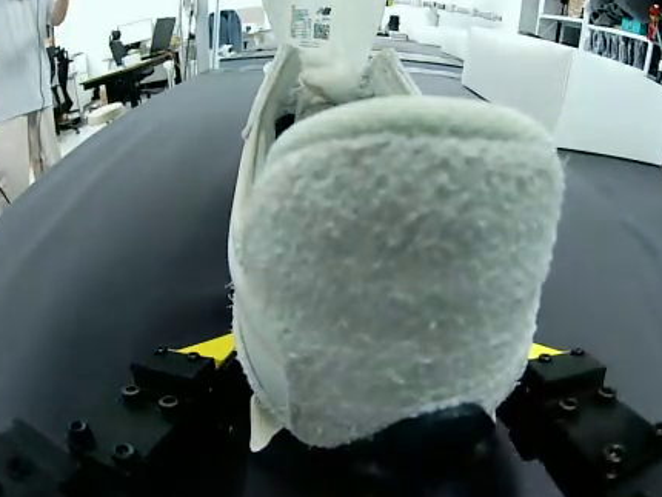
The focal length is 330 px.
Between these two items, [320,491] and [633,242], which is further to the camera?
[633,242]

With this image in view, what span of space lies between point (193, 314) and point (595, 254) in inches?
10.32

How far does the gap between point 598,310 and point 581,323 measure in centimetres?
2.1

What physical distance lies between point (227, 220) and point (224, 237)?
19mm

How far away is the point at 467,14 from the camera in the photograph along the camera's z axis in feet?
9.455

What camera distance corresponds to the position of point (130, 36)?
3.385 m

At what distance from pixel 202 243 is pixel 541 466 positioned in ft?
0.693

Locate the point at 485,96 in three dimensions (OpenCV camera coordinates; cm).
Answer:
(28.9, -28.7, 51.2)

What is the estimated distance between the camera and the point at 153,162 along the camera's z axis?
0.289 metres

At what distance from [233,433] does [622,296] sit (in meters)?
0.227

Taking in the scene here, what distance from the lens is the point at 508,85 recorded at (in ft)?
1.375

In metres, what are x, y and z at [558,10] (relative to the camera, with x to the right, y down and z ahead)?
(3.189, -3.409, 2.814)

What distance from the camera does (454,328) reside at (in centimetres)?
5.6

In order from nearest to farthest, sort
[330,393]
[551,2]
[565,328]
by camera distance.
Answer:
[330,393]
[565,328]
[551,2]

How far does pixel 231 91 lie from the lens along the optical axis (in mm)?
526

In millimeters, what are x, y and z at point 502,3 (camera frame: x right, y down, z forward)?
(2271, -3343, 3012)

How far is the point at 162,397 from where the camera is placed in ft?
0.223

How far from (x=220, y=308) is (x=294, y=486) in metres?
0.091

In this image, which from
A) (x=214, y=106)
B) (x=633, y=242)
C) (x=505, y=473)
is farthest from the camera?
(x=214, y=106)

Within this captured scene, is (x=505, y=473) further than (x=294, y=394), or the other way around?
(x=505, y=473)

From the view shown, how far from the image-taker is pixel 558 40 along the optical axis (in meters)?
3.076

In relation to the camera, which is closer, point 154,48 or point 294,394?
point 294,394

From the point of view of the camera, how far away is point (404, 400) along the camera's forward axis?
60 millimetres
